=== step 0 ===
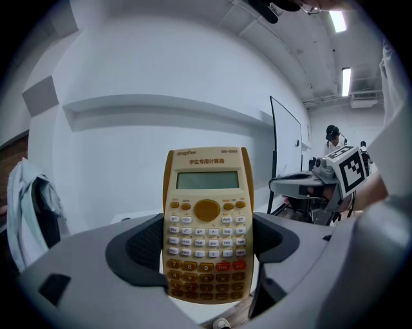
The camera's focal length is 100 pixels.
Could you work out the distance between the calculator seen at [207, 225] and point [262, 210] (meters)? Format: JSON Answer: {"result_m": 1.644}
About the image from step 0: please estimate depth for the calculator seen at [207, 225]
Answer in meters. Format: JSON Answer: {"result_m": 0.083}
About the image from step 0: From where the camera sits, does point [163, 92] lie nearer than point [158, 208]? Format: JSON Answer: {"result": true}
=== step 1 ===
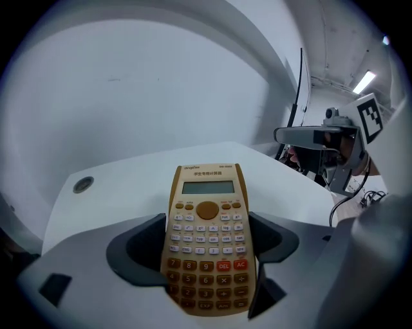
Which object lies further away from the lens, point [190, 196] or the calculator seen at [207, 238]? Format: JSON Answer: {"result": "point [190, 196]"}
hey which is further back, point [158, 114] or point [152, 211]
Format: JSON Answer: {"result": "point [158, 114]"}
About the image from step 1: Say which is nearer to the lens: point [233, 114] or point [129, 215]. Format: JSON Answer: {"result": "point [129, 215]"}
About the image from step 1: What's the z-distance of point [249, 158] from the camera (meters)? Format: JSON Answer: {"result_m": 0.430}
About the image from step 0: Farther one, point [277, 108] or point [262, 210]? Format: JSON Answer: {"result": "point [262, 210]"}
